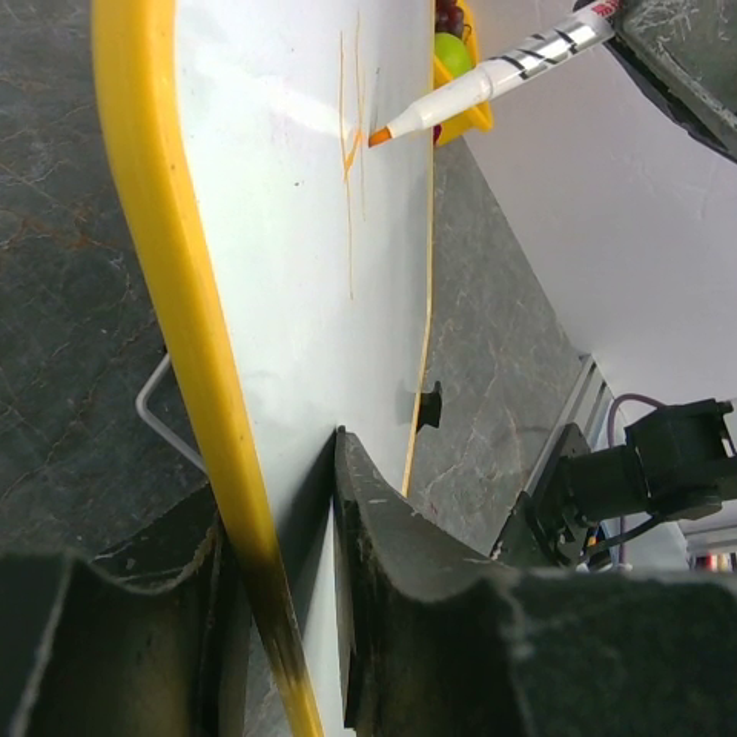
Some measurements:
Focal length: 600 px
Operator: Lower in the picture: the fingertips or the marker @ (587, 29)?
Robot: the fingertips
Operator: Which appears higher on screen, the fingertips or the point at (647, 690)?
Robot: the fingertips
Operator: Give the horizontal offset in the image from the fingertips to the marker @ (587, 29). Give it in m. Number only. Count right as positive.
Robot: 0.080
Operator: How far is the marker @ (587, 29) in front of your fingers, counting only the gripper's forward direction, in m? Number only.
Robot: 0.092
